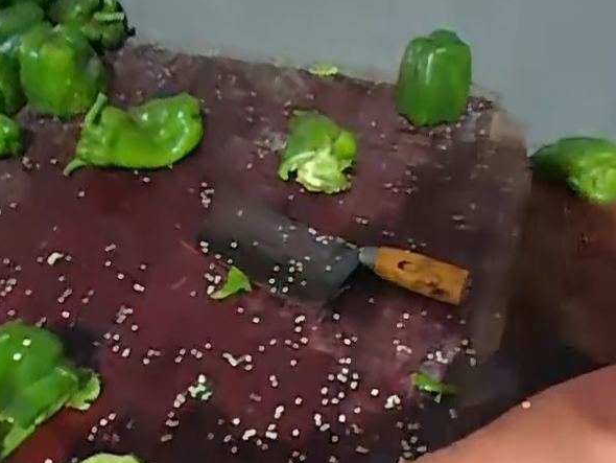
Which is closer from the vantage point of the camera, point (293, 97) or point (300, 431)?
point (300, 431)

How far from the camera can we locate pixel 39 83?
0.752m

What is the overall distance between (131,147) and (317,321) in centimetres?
27.7

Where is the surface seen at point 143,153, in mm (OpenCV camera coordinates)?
(-168, -80, 695)

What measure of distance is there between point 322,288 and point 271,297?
4.4 centimetres

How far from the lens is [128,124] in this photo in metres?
0.693

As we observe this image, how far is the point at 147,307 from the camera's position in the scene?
23.12 inches

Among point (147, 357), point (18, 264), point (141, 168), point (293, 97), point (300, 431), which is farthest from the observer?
point (293, 97)

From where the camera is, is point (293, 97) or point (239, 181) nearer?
point (239, 181)

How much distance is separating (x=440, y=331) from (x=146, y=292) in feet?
0.840

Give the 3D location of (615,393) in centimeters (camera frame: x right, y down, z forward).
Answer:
(14.7, 7.8, 32.4)

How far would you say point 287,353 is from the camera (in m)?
0.548

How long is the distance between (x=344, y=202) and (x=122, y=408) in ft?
0.960

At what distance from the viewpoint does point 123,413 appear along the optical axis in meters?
0.513

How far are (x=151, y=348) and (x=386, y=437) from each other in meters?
0.201

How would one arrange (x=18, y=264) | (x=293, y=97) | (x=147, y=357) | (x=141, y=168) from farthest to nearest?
1. (x=293, y=97)
2. (x=141, y=168)
3. (x=18, y=264)
4. (x=147, y=357)

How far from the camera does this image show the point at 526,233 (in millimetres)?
655

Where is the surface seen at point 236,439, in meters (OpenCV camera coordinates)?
(-0.052, 0.150, 0.496)

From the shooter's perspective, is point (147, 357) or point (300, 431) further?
point (147, 357)

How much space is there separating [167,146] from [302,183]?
0.484 feet

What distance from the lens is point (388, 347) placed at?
0.549m

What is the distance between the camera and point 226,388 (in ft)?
1.734

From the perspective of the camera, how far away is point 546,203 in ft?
2.035
